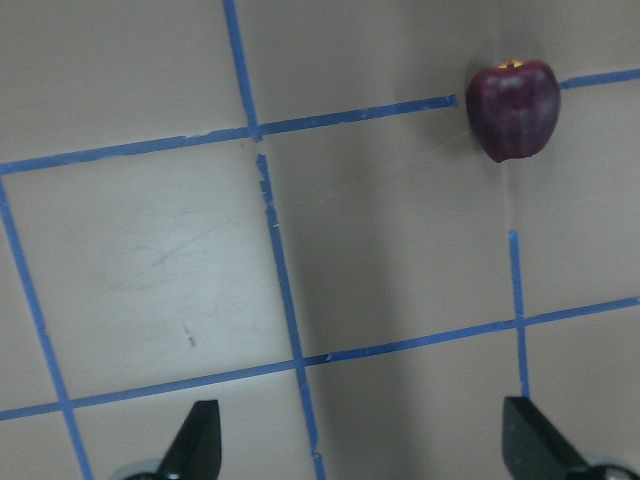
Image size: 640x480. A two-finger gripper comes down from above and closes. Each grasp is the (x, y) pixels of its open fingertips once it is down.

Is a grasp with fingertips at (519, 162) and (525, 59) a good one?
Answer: Yes

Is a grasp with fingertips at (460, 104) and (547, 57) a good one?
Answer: Yes

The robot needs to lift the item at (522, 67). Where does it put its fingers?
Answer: [[509, 61], [513, 164]]

